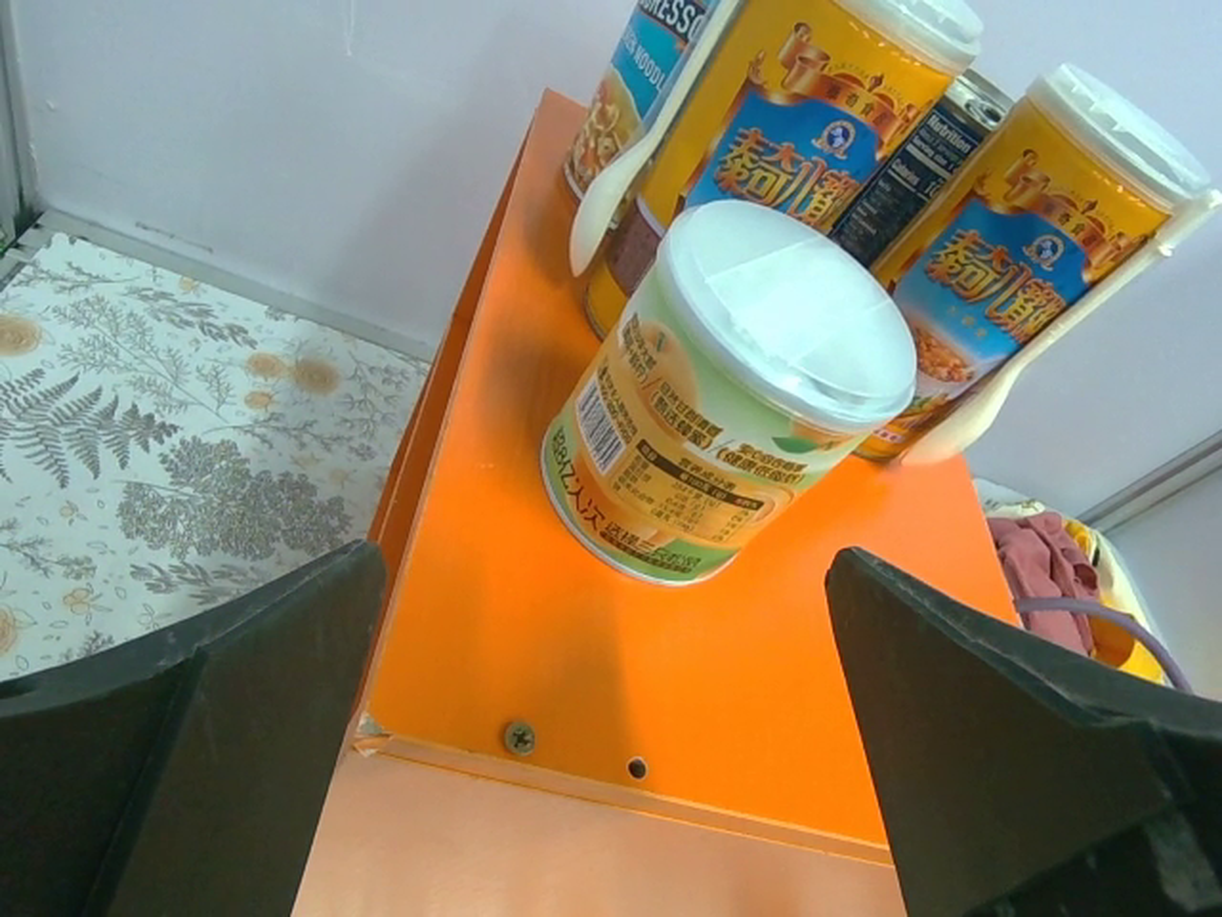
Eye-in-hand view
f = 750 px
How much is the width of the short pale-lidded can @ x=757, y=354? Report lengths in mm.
Approximately 65 mm

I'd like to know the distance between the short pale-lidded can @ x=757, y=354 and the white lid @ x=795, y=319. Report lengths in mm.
Approximately 18 mm

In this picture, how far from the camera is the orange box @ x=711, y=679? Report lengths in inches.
Approximately 8.4 in

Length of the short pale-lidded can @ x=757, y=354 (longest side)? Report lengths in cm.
Approximately 11.0 cm

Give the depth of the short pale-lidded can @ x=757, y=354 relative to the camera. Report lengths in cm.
Approximately 16.5 cm

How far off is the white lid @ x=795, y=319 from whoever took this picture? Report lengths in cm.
Approximately 17.6 cm

